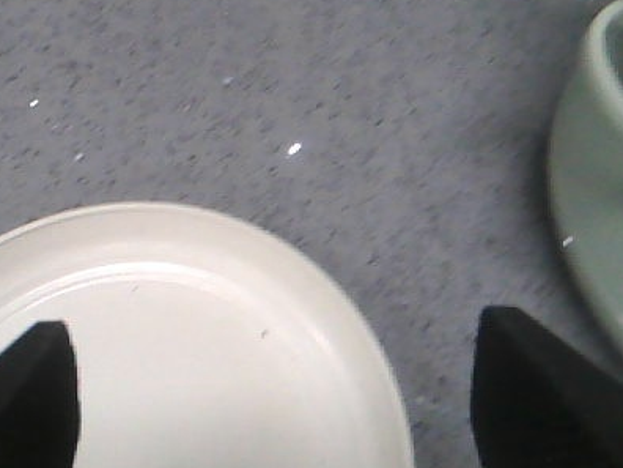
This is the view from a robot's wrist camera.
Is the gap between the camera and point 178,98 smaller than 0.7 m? yep
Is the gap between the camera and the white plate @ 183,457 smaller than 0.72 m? yep
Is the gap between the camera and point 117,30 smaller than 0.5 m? yep
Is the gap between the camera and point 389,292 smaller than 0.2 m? nope
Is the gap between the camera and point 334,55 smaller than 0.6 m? yep
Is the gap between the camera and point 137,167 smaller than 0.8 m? yep
